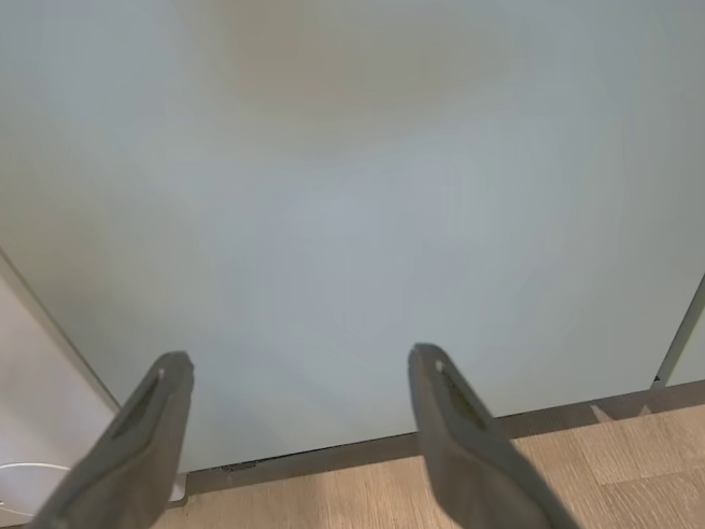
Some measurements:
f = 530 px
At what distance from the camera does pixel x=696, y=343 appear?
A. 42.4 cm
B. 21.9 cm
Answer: A.
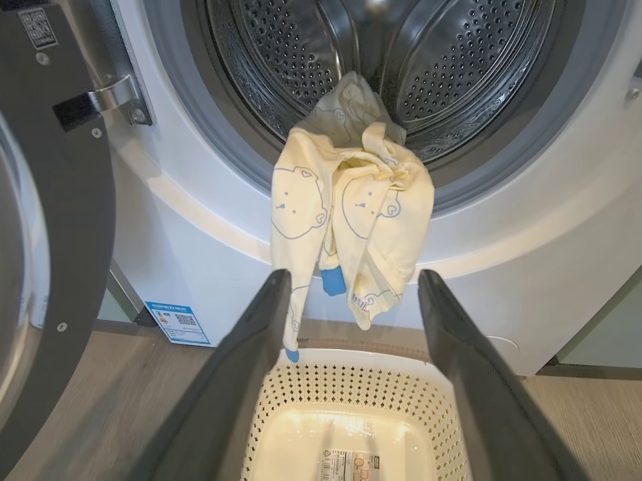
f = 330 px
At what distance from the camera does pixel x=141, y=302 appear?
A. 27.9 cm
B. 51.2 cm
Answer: B.
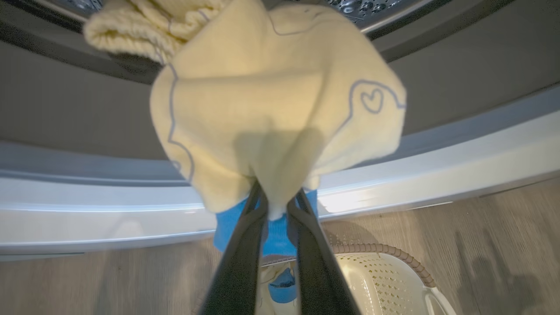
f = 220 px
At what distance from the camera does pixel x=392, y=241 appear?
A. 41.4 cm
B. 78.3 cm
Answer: A.
